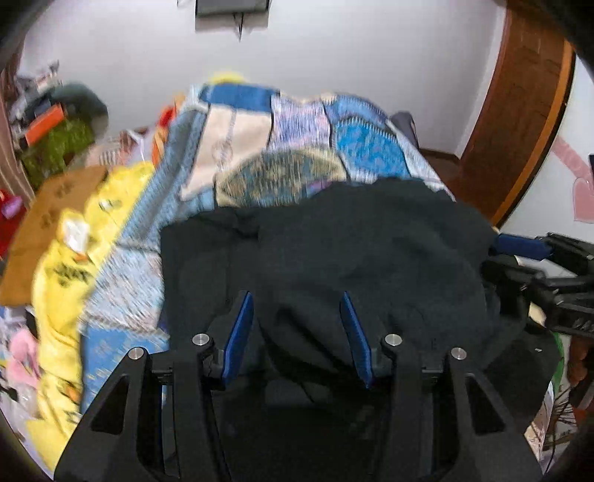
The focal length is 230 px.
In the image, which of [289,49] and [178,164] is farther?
[289,49]

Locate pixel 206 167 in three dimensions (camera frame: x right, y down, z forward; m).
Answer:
(-0.202, -0.159, 0.464)

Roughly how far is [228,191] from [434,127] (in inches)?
74.93

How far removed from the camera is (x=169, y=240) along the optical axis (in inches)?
11.34

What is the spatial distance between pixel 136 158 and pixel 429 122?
1.944m

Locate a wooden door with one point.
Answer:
(520, 111)

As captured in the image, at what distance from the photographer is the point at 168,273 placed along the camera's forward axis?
257 mm

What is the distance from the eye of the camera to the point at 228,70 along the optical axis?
39.73 inches

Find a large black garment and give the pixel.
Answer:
[353,252]

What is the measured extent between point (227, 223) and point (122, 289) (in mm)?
182

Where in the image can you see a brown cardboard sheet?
[48, 222]

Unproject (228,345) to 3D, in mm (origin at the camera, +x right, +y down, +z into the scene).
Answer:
(-26, 40, 76)

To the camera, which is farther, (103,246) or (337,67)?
(337,67)

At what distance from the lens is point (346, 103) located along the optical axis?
0.593 meters

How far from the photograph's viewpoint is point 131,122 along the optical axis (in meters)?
1.052

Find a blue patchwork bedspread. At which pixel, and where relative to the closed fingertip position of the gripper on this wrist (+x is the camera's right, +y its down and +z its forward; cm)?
[297,148], offset (0.1, -20.7, 27.9)

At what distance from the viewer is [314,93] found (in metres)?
1.230

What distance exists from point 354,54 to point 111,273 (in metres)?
1.543

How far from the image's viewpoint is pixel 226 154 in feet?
1.557

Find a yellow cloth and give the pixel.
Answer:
(74, 267)

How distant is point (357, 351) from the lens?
0.251 feet

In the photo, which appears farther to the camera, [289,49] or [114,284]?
[289,49]
